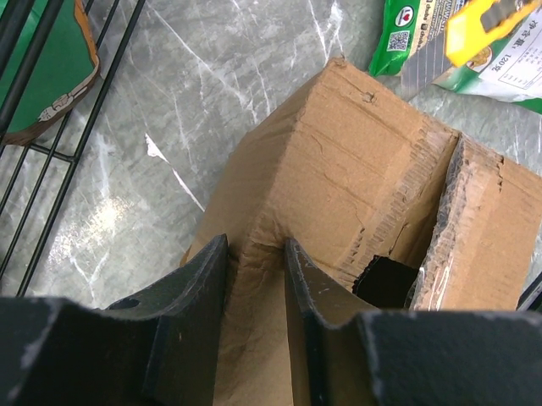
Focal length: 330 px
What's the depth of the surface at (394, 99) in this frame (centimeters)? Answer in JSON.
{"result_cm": 15.2}
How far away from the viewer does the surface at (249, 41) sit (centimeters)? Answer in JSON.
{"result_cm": 31.2}
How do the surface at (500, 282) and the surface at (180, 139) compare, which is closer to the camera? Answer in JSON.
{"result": "surface at (500, 282)"}
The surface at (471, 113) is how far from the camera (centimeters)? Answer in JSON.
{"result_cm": 40.5}
